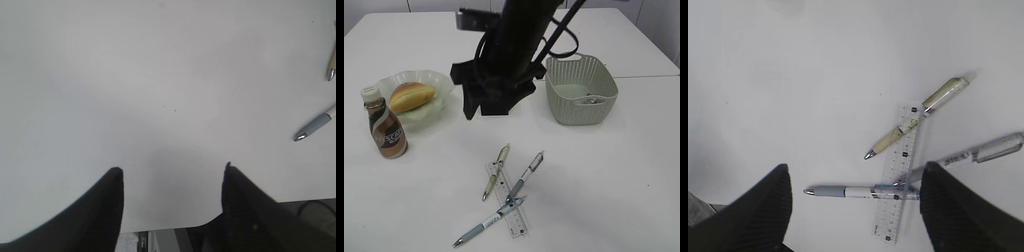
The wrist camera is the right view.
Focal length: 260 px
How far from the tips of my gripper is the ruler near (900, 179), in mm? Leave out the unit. 174
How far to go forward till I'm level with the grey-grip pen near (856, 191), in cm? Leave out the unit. 14.2
